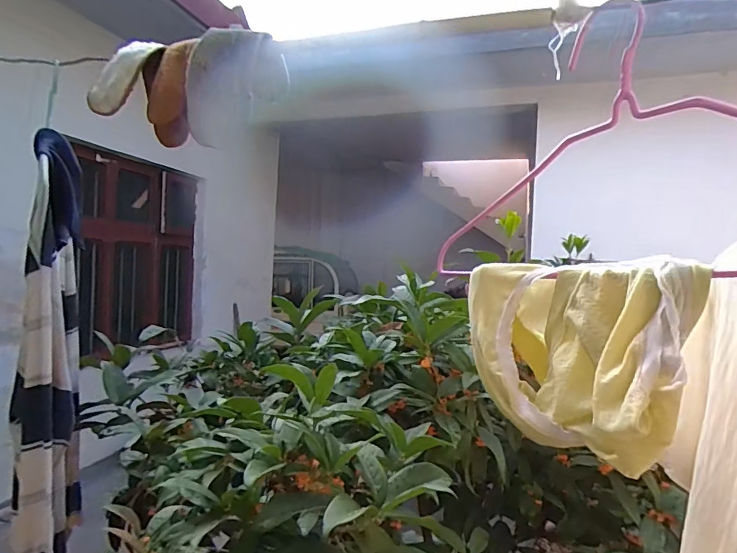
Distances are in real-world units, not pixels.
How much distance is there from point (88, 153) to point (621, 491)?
2.72m

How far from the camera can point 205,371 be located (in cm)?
101.7

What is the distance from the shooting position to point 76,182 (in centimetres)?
60.4

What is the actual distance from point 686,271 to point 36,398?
0.62 meters

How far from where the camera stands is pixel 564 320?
385 mm

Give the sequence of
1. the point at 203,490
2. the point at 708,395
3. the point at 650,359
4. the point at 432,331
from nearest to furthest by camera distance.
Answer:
the point at 650,359
the point at 203,490
the point at 708,395
the point at 432,331

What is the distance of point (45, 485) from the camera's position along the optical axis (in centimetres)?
50.0

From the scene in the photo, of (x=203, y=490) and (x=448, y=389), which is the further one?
(x=448, y=389)

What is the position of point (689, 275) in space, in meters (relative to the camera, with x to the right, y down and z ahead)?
(0.213, 0.000, 0.305)

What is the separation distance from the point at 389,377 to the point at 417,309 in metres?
0.18

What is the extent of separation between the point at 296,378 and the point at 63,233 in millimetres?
369

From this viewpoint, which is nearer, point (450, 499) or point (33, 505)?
point (33, 505)

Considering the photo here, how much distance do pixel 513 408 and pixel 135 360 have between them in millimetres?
762

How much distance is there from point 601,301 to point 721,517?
28.5 cm

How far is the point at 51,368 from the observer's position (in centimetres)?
48.6

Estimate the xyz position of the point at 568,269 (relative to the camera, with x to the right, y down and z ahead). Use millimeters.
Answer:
(169, -5, 388)

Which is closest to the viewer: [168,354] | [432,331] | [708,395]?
[708,395]

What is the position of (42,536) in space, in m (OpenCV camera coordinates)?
(-0.356, 0.284, 0.498)

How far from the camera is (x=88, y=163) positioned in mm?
2448

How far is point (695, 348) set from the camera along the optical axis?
1.589 ft

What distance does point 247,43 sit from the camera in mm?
498

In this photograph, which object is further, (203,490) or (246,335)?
(246,335)

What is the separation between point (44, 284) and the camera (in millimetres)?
499
